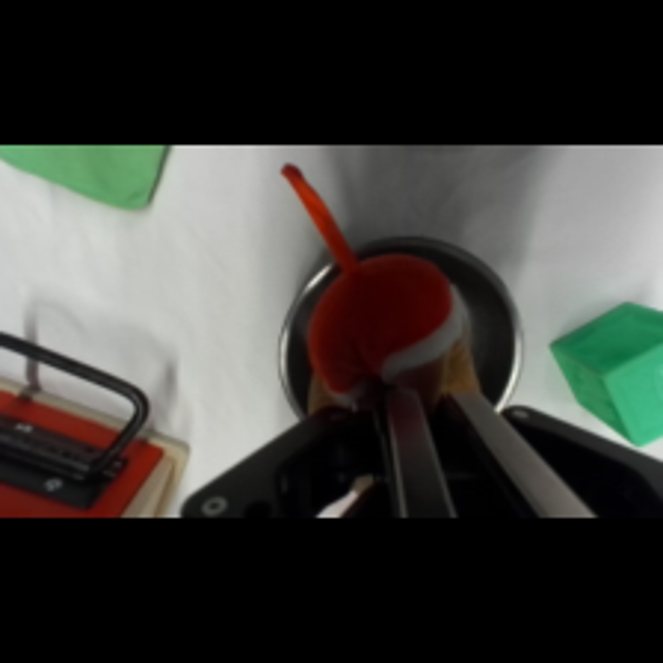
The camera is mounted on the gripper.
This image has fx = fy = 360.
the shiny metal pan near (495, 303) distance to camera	19.2 cm
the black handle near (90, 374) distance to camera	20.0 cm
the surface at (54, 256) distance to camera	22.7 cm
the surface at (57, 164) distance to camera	17.9 cm
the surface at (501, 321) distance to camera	19.6 cm
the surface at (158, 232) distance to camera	22.3 cm
